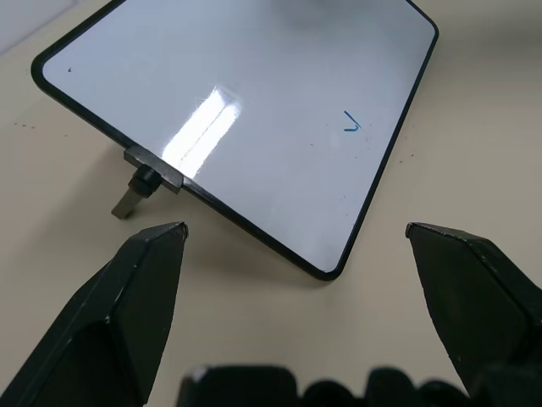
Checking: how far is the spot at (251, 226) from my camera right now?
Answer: Around 7.3 in
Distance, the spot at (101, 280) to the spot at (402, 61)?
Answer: Around 11.7 in
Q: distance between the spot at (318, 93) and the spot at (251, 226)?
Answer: Around 4.3 in
